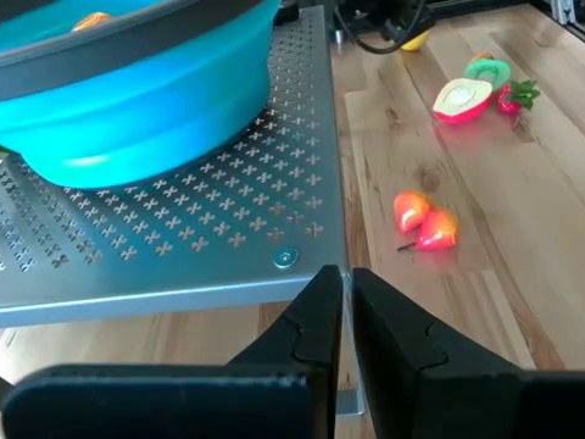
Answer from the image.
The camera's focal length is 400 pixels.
Operator: Tell me how wide the strawberry located at column 518, row 93 is.
Robot: approx. 36 millimetres
Operator: What's the distance from my viewpoint to the strawberry located at column 518, row 93?
Robot: approx. 411 millimetres
